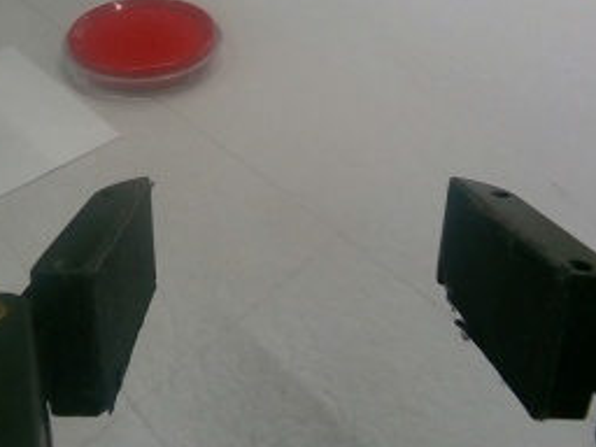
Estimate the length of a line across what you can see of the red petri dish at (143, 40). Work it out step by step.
True span ≈ 7.4 cm
Edge pixels: (68, 43), (217, 43)
Span in the image = 217 - 68 = 149 px
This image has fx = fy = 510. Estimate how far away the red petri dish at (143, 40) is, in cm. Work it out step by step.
Depth = focal length · true span / span in the image = 510 · 7.4 / 149 = 25.3 cm
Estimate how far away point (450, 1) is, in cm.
32.4
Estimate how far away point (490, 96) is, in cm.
25.2
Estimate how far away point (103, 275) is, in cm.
6.8
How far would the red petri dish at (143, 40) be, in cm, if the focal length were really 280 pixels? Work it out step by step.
Depth = focal length · true span / span in the image = 280 · 7.4 / 149 = 13.9 cm
